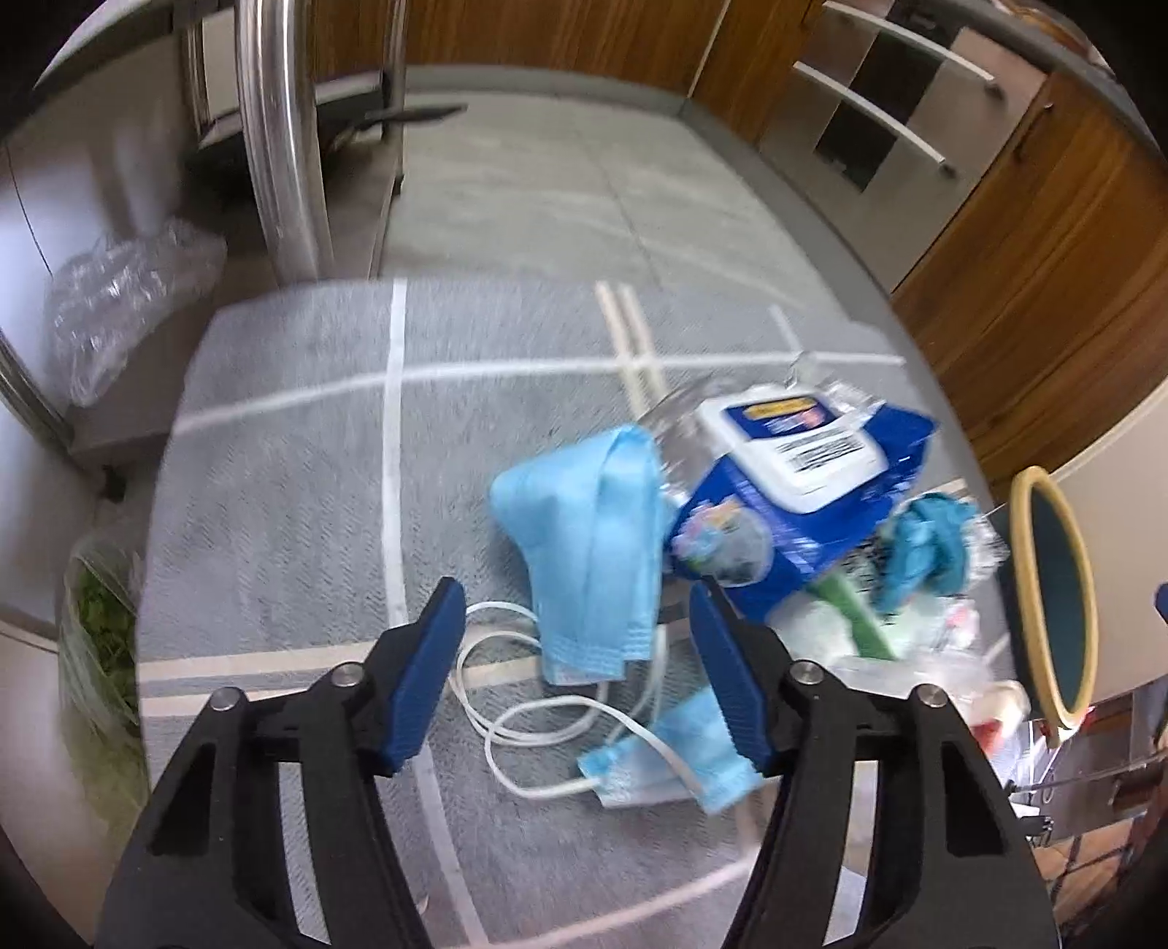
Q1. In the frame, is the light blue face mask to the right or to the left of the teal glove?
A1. Left.

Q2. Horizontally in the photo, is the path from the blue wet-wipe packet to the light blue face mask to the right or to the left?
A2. Left.

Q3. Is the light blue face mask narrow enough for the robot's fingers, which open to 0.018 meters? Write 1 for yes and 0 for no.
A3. 0

